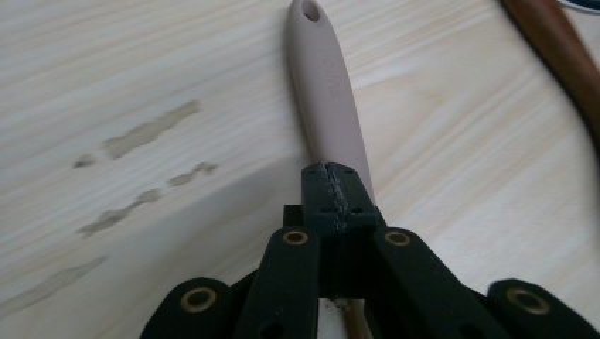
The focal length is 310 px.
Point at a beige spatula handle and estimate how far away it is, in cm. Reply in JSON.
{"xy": [319, 74], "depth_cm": 11.1}
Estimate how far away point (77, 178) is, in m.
0.113
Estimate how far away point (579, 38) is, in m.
0.156
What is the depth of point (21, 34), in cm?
12.2
